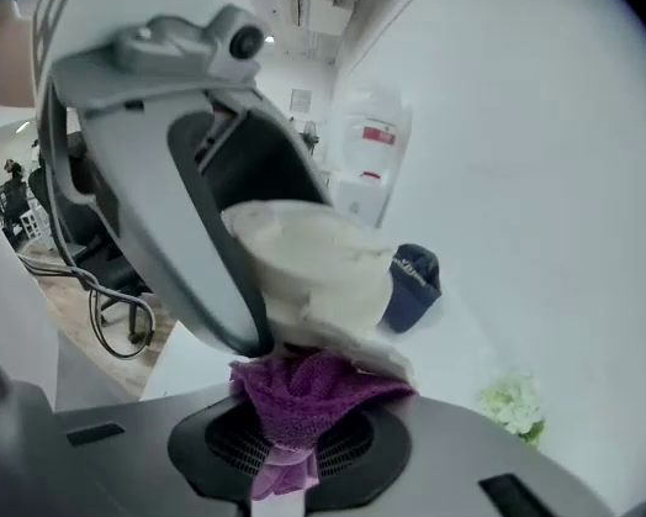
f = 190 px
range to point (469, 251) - 46.3 centimetres.
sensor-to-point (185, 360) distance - 17.2 centimetres.
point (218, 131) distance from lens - 9.9 centimetres.
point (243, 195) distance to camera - 13.1 centimetres.
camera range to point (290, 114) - 350.9 centimetres.
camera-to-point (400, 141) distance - 85.2 centimetres.
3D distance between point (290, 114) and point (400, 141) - 380.9 centimetres.
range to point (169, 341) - 18.4 centimetres.
